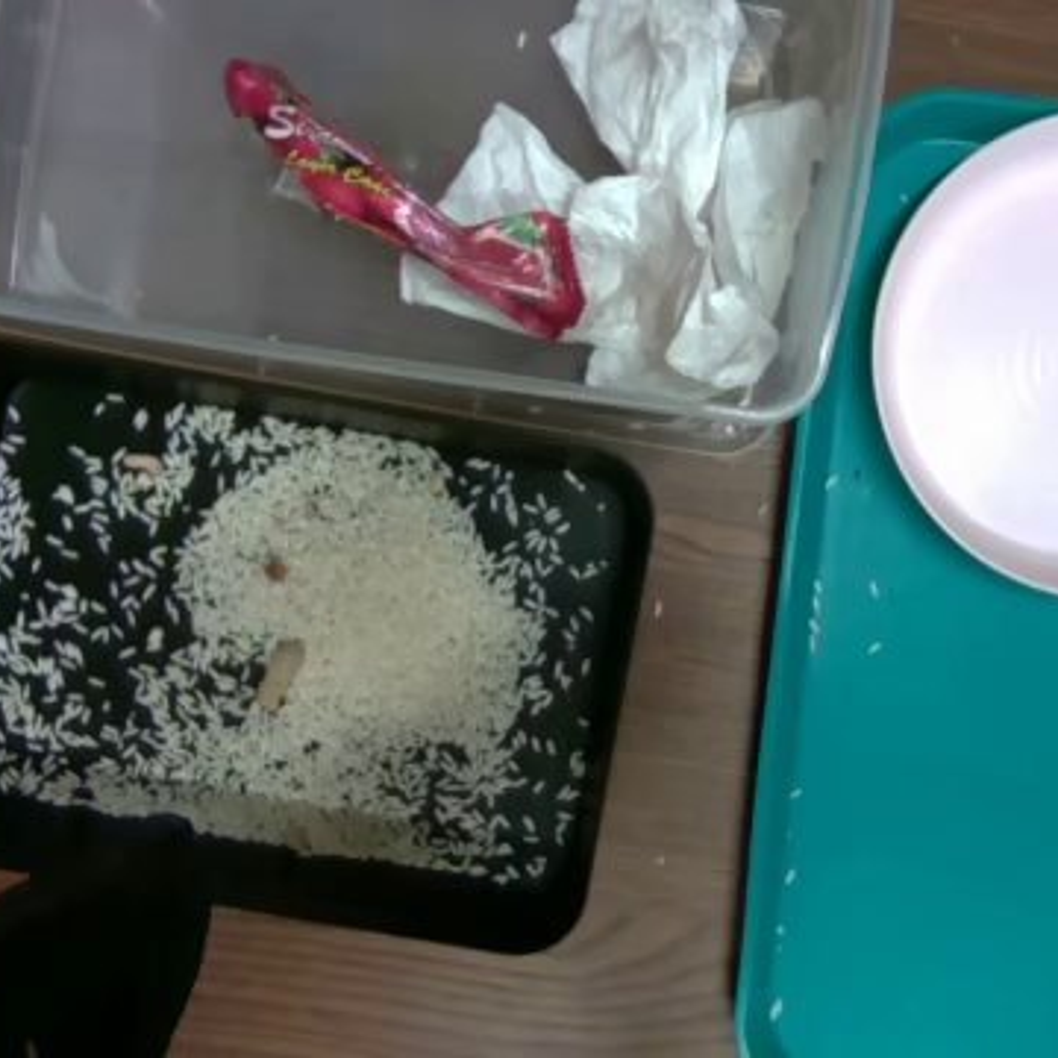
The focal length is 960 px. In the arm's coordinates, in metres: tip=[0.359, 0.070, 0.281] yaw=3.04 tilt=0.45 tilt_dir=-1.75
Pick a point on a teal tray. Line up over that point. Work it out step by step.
Teal tray: pixel (988, 750)
Where the gripper would land: (639, 612)
Gap right in the image ≈ 0.141 m
Gap up in the image ≈ -0.056 m
Image right, in the arm's axes = (cos(yaw), sin(yaw)) = (cos(3.04), sin(3.04)) = (-0.995, 0.101)
Image up, in the arm's axes = (-sin(yaw), cos(yaw)) = (-0.101, -0.995)
Move = gap right × image right + gap up × image up = 0.141 × (-0.995, 0.101) + (-0.056) × (-0.101, -0.995) = (-0.135, 0.070) m
Target = tip + move = (0.359, 0.070) + (-0.135, 0.070) = (0.224, 0.140) m
Length of the move = √((-0.135)² + 0.070²) = 0.152 m
Lined up before the move (within 0.02 m)? 0.152 ≥ 0.02, so no
